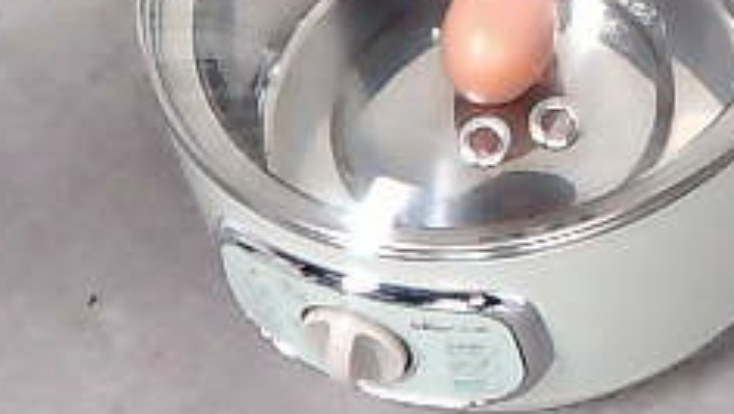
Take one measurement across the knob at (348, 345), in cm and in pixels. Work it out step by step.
True size ~ 3.7 cm
Edge pixels: (304, 327), (404, 370)
Size in the image = sqrt((404 - 304)**2 + (370 - 327)**2) = 109 px
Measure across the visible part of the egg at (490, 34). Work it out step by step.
True size ~ 4.2 cm
Edge pixels: (443, 34), (555, 34)
Size in the image = 555 - 443 = 112 px
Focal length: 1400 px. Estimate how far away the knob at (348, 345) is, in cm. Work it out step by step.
Distance = focal length * true size / size in the image = 1400 * 3.7 / 109 = 47.5 cm
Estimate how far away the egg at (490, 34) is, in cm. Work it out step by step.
Distance = focal length * true size / size in the image = 1400 * 4.2 / 112 = 52.5 cm
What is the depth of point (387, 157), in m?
0.59
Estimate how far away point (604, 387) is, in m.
0.50
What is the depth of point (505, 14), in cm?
51.9
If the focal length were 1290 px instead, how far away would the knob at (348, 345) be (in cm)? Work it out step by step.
Distance = focal length * true size / size in the image = 1290 * 3.7 / 109 = 43.8 cm
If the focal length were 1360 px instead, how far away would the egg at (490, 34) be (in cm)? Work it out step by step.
Distance = focal length * true size / size in the image = 1360 * 4.2 / 112 = 51.0 cm
